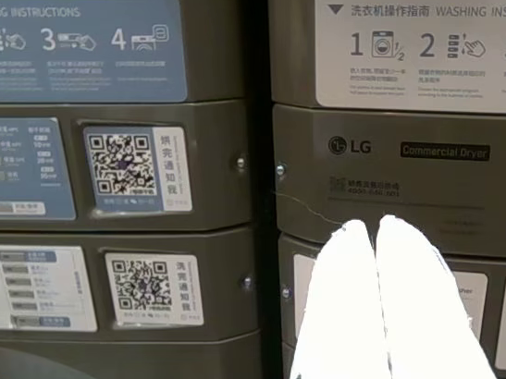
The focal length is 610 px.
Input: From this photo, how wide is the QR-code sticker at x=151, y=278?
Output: 9.6 cm
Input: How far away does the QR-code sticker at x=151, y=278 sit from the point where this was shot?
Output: 65.3 cm
